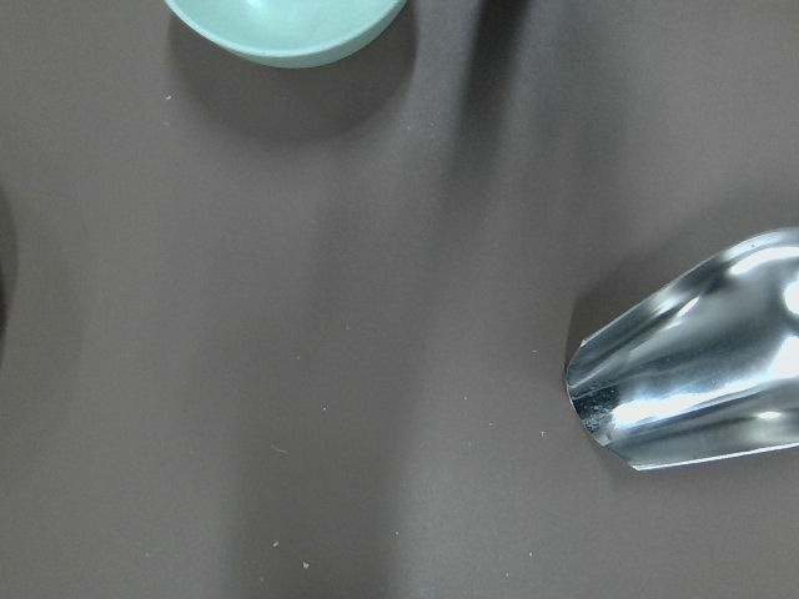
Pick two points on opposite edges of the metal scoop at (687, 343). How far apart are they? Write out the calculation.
True size ~ 9.3 cm
Opposite edges: (678, 277), (705, 460)
Size in pixels = sqrt((705 - 678)**2 + (460 - 277)**2) = 185 px
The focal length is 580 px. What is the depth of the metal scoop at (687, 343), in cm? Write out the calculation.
Depth = focal length * true size / size in pixels = 580 * 9.3 / 185 = 29.2 cm
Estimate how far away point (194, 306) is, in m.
0.311
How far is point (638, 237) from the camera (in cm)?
29.9
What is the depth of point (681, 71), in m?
0.299
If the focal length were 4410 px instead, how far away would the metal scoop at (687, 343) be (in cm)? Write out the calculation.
Depth = focal length * true size / size in pixels = 4410 * 9.3 / 185 = 221.7 cm
